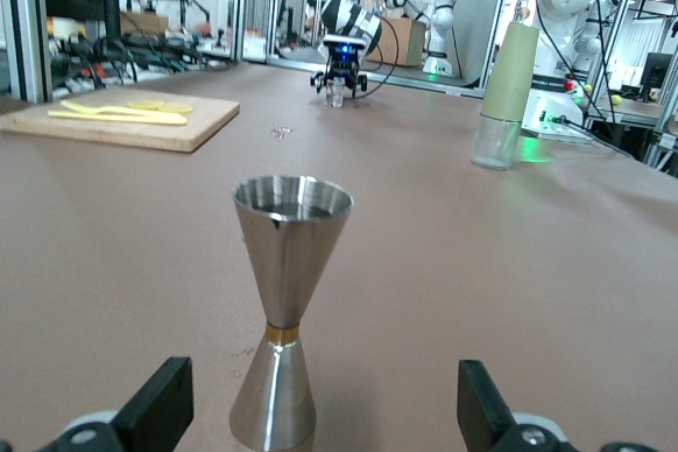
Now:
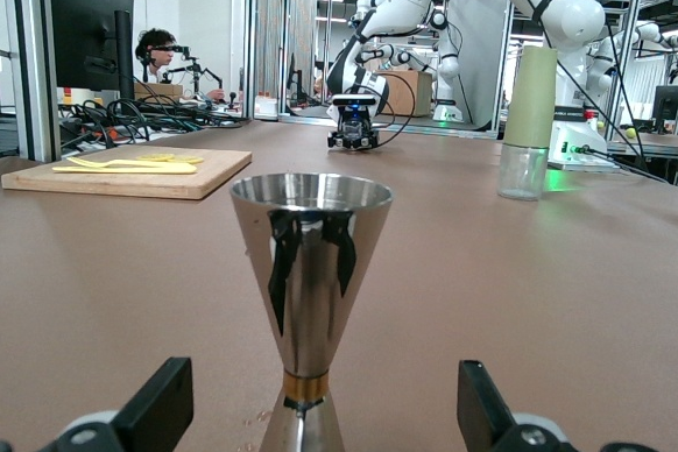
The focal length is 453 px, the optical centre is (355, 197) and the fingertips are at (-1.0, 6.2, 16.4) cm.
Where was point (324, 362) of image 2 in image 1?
[296, 317]
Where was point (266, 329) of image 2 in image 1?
[251, 281]
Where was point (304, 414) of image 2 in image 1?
[280, 353]
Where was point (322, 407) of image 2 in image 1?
[293, 349]
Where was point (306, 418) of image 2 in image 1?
[282, 355]
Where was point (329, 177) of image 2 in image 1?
[307, 181]
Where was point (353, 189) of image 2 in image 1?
[325, 193]
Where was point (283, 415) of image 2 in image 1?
[264, 352]
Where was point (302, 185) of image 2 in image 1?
[286, 187]
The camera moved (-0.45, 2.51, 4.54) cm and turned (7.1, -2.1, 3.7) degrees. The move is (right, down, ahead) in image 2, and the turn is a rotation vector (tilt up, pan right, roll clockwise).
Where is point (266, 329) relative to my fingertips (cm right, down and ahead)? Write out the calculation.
In image 1: (251, 281)
Lens distortion: small
Without the rotation = (251, 281) rotated by (-7.1, 2.1, -3.7) degrees = (273, 346)
Parallax in y = 346 - 329 = 17 px
Pixels from centre = 346 - 197 = 149 px
Depth = (focal length · move down - pixels from centre · move ahead) / parallax = (453 · 2.51 - 149 · 4.54) / 17 = (1137.03 - 676.46) / 17 = 460.57 / 17 = 27.1 cm
Right of the camera = (x - centre x) · depth / focal length = (266 - 355) · 27.1 / 453 = -5.3 cm
Down from the camera = (y - centre y) · depth / focal length = (329 - 197) · 27.1 / 453 = 7.9 cm
From the fingertips = (right, down, depth) - fingertips = (-5.3, 7.9, 27.1) - (-1.0, 6.2, 16.4) = (-4.3, 1.7, 10.7) cm
Would the fingertips close on that exact spot? no
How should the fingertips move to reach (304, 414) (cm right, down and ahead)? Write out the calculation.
In image 1: (280, 353)
Lens distortion: small
Without the rotation = (280, 353) rotated by (-7.1, 2.1, -3.7) degrees = (306, 422)
Parallax in y = 422 - 414 = 8 px, too small to triangulate
Estimated depth ≈ 14.7 cm
Right of the camera = (x - centre x) · depth / focal length = (304 - 355) · 14.7 / 453 = -1.7 cm
Down from the camera = (y - centre y) · depth / focal length = (414 - 197) · 14.7 / 453 = 7.0 cm
From the fingertips = (right, down, depth) - fingertips = (-1.7, 7.0, 14.7) - (-1.0, 6.2, 16.4) = (-0.7, 0.8, -1.7) cm
Would the fingertips close on that exact spot? yes
